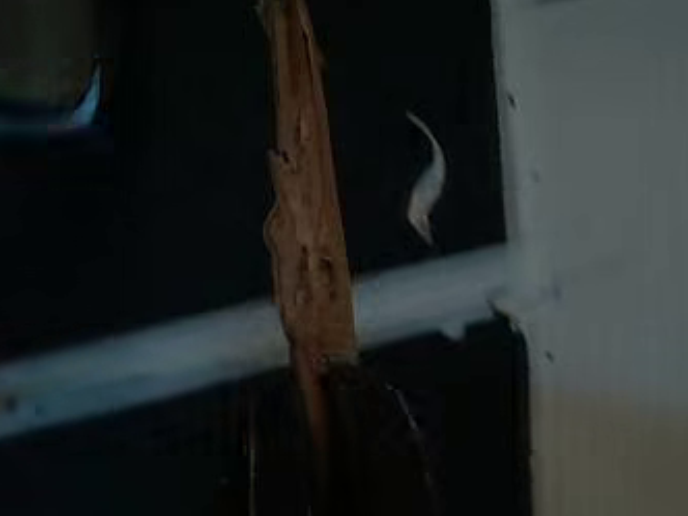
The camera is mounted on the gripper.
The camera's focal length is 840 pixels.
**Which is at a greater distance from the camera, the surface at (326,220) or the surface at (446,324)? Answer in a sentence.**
Between the surface at (446,324) and the surface at (326,220), the one that lies farther from the camera is the surface at (446,324).

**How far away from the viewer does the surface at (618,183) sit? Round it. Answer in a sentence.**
The estimated depth of the surface at (618,183) from the camera is 55 cm.

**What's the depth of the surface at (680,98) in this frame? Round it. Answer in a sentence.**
The camera's distance to the surface at (680,98) comes out to 55 cm.

